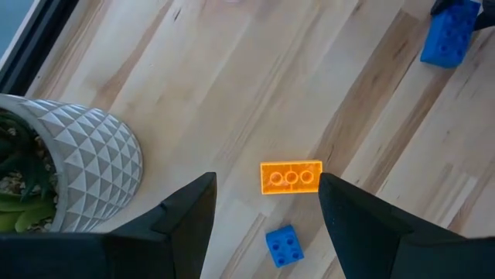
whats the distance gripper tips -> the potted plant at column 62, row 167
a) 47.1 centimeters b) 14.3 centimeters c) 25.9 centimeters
b
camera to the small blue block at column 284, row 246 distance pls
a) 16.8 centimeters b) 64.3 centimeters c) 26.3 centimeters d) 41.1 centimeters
c
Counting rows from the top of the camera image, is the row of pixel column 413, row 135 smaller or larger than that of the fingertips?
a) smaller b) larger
a
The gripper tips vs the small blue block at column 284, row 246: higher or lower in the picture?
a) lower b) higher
b
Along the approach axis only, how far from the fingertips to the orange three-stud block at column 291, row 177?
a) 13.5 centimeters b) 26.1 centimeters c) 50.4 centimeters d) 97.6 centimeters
a
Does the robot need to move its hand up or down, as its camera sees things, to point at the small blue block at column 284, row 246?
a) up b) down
b
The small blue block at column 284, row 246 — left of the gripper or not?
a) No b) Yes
a
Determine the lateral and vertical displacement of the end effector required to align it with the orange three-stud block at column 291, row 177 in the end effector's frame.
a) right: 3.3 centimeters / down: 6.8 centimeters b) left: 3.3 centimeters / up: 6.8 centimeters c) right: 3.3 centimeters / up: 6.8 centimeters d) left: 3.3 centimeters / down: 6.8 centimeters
a
